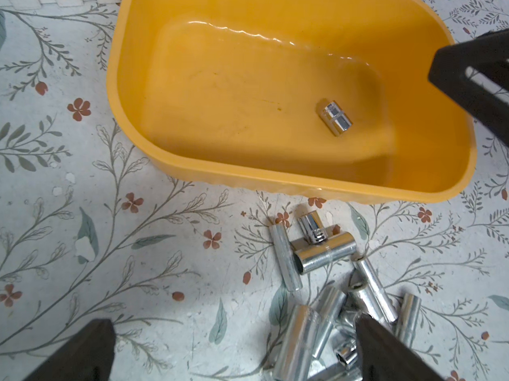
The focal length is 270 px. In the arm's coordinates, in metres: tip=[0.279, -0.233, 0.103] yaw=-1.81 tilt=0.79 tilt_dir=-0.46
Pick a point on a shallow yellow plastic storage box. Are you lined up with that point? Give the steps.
Shallow yellow plastic storage box: pixel (252, 32)
Going straight down, the gripper lands at: (212, 301)
Error right in the picture ≈ 0.030 m
Error up in the picture ≈ 0.212 m
Picture right, in the arm's axes = (cos(yaw), sin(yaw)) = (cos(-1.81), sin(-1.81)) = (-0.237, -0.972)
Picture up, in the arm's axes = (-sin(yaw), cos(yaw)) = (0.972, -0.237)
Move = error right * picture right + error up * picture up = 0.030 * (-0.237, -0.972) + 0.212 * (0.972, -0.237) = (0.199, -0.079) m
Target = tip + move = (0.279, -0.233) + (0.199, -0.079) = (0.478, -0.312) m
Distance to move = sqrt(0.199^2 + (-0.079)^2) = 0.214 m
Lined up (within 0.02 m)? 0.214 >= 0.02, so no
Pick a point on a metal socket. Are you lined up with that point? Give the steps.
Metal socket: pixel (295, 355)
Going straight down, the gripper lands at: (212, 301)
Error right in the picture ≈ 0.050 m
Error up in the picture ≈ -0.028 m
Picture right, in the arm's axes = (cos(yaw), sin(yaw)) = (cos(-1.81), sin(-1.81)) = (-0.237, -0.972)
Picture up, in the arm's axes = (-sin(yaw), cos(yaw)) = (0.972, -0.237)
Move = error right * picture right + error up * picture up = 0.050 * (-0.237, -0.972) + (-0.028) * (0.972, -0.237) = (-0.039, -0.042) m
Target = tip + move = (0.279, -0.233) + (-0.039, -0.042) = (0.240, -0.275) m
Distance to move = sqrt((-0.039)^2 + (-0.042)^2) = 0.057 m
Lined up (within 0.02 m)? 0.057 >= 0.02, so no
